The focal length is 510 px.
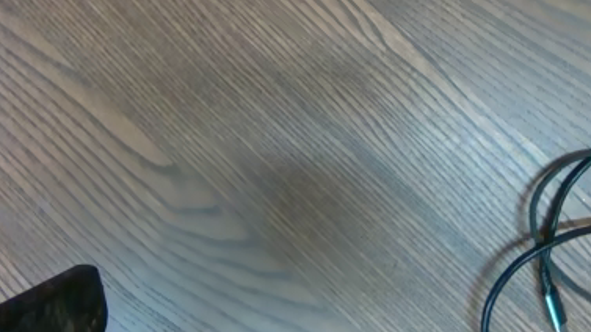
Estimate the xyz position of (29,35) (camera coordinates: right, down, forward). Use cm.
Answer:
(-17.7, -8.9, 35.9)

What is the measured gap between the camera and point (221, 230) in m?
0.341

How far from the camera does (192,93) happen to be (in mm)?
342

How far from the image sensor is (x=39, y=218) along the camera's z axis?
1.183ft

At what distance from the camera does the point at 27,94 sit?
0.360m

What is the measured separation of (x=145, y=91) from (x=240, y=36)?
7.3cm

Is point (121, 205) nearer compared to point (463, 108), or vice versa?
point (463, 108)

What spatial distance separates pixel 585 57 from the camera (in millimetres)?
301

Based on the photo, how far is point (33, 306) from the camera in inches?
3.27

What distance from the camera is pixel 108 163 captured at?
1.156 feet

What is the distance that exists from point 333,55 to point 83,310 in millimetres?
257

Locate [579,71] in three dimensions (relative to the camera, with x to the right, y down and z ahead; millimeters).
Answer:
(181, -60, 302)

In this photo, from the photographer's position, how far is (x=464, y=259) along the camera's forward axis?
0.317 metres

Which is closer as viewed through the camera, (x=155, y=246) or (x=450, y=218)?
(x=450, y=218)

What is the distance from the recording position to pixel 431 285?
1.051ft

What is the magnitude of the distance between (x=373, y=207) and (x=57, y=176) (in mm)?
209

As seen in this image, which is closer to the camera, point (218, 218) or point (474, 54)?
point (474, 54)

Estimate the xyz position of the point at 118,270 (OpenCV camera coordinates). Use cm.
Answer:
(-11.2, 6.6, 35.3)

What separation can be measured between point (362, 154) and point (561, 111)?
5.13 inches

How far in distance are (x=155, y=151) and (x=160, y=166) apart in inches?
0.42

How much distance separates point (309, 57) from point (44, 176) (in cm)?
19.1
